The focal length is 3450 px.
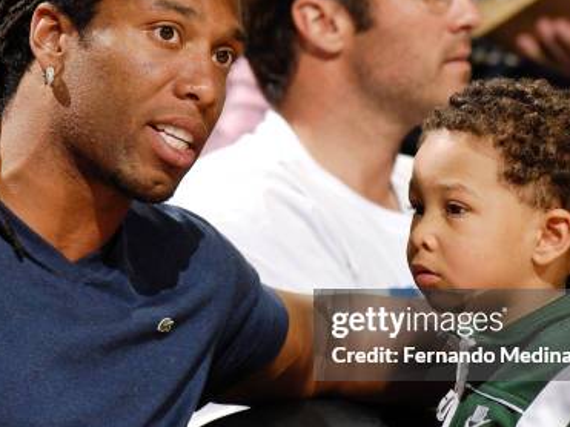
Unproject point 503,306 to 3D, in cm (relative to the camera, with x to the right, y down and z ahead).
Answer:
(29, 12, 460)

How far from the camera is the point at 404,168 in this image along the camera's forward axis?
266 inches

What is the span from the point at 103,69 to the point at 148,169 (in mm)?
141

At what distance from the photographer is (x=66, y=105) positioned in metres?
4.44

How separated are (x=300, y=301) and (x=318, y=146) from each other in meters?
1.47

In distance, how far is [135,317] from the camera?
14.7 ft

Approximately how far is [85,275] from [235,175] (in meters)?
1.61

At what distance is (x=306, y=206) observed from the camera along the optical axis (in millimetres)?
6072

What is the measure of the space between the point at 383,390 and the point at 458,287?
0.43 metres

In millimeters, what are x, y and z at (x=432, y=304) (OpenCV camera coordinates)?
(199, 124, 4672)

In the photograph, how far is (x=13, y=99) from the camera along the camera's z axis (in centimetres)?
460

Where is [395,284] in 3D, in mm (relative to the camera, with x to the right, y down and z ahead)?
(192, 124, 5992)

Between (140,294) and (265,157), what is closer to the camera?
(140,294)

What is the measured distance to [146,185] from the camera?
439 centimetres

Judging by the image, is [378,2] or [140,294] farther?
[378,2]

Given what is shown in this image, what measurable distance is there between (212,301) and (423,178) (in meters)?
0.33

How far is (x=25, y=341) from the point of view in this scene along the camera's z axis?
13.9 ft

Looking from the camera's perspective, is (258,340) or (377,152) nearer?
(258,340)

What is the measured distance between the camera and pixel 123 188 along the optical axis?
4407 millimetres

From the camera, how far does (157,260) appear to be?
15.3ft

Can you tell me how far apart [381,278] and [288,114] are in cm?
77
